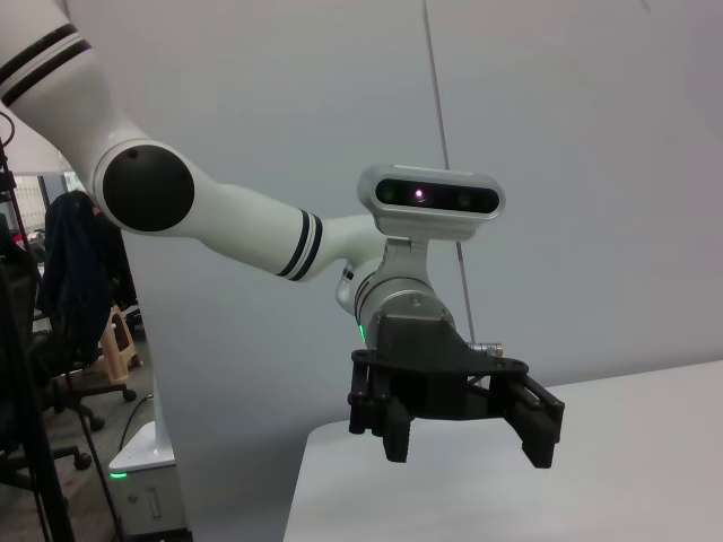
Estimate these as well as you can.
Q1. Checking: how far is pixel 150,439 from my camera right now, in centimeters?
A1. 210.9 cm

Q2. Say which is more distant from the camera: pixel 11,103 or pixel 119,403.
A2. pixel 119,403

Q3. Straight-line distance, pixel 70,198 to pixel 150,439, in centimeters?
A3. 182.3 cm

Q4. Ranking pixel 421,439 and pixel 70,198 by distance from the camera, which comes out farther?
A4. pixel 70,198

